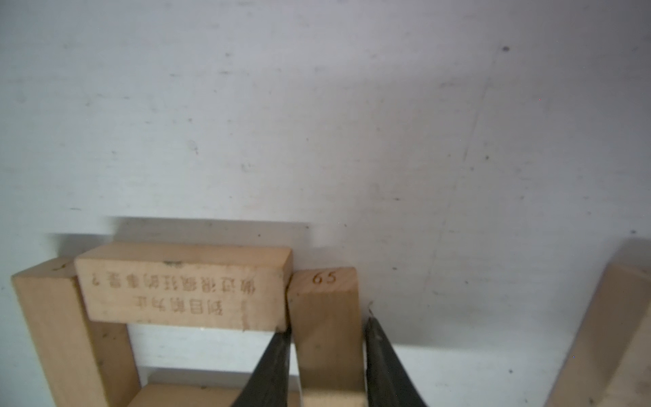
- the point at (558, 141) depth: 72 mm.
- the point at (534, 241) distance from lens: 82 mm.
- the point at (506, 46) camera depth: 66 mm.
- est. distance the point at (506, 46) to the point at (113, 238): 146 mm.
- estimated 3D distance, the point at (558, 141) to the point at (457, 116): 33 mm.
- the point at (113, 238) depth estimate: 87 mm.
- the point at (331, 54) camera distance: 69 mm.
